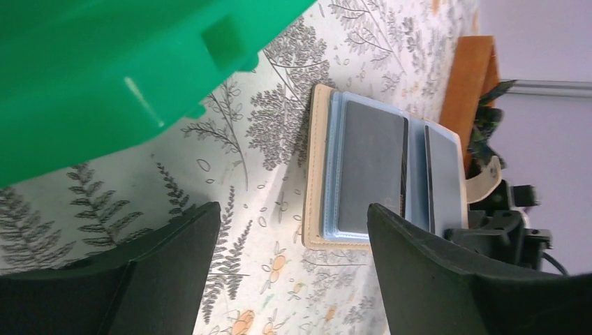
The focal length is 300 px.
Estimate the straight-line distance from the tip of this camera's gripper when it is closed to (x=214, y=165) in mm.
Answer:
44

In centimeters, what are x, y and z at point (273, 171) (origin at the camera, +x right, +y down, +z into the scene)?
(-1.5, 0.0, 18.1)

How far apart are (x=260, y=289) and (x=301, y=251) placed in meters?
0.044

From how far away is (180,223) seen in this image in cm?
11.1

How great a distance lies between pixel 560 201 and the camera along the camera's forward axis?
630mm

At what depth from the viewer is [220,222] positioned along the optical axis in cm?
15.4

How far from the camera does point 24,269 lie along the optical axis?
0.310 ft

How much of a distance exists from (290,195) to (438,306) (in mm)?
132

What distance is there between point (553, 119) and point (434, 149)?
0.671 meters

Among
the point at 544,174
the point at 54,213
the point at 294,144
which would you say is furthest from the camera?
the point at 544,174

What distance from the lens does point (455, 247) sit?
0.091 meters

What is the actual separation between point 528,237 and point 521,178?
0.508 metres

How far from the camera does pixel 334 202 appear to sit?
0.595 ft

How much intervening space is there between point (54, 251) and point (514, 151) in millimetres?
848

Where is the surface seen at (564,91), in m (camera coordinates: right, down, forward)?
(0.606, -0.180, 0.675)

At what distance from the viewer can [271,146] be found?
175mm

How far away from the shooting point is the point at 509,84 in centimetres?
44.2

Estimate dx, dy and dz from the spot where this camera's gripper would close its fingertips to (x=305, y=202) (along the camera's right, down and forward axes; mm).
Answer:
(7, 0, 29)

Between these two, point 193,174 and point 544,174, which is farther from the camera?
point 544,174

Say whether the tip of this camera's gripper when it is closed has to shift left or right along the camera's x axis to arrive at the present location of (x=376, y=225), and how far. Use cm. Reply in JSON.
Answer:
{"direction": "right", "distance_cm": 3.8}

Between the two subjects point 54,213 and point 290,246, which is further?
point 290,246

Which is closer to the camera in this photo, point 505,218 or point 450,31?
point 505,218

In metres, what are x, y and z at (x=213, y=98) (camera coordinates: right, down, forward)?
(-0.038, -0.033, 0.136)

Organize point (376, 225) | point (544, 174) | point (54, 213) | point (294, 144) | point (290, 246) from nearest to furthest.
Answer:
point (54, 213)
point (376, 225)
point (294, 144)
point (290, 246)
point (544, 174)

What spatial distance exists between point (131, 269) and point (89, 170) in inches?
1.96

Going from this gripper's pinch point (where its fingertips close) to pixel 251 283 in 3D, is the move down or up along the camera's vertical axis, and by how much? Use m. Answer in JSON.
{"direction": "down", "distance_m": 0.053}

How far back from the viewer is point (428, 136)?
0.728ft
